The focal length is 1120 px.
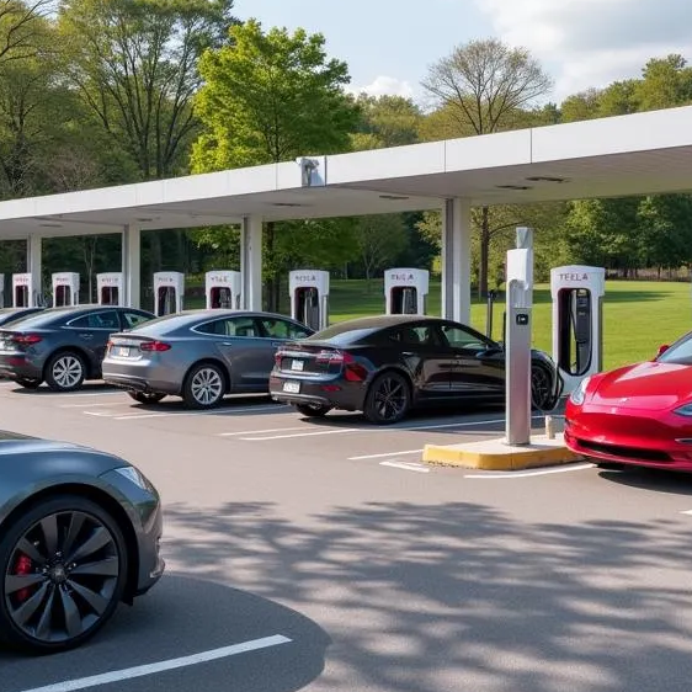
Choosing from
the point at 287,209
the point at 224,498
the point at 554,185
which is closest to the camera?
the point at 224,498

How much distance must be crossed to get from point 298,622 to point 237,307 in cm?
2029

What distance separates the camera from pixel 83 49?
53493 millimetres

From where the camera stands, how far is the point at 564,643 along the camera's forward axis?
5.05 metres

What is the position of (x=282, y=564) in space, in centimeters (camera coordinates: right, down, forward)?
(-36, 125, 653)

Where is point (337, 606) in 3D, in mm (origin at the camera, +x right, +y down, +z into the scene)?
(-36, 1289, 5662)

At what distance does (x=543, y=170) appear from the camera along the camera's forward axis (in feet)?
52.4

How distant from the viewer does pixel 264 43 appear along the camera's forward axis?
1558 inches

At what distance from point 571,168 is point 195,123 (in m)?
43.7

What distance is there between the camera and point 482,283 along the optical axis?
4068 cm

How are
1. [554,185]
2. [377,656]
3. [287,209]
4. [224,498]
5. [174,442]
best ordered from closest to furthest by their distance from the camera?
[377,656], [224,498], [174,442], [554,185], [287,209]

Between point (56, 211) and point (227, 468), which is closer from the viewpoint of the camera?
point (227, 468)

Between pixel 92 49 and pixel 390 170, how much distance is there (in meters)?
40.9

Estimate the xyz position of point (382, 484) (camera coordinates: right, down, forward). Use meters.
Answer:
(0.30, 1.13, 9.25)

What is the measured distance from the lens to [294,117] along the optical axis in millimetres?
39107

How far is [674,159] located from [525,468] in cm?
632

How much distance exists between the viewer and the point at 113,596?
5.22 metres

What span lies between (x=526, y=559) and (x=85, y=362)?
1324 cm

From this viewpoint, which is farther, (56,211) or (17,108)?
(17,108)

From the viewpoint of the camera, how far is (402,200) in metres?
21.0

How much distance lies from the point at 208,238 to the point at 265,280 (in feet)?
10.0

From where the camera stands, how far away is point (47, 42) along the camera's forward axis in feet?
161

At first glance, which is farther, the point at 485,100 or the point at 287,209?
the point at 485,100
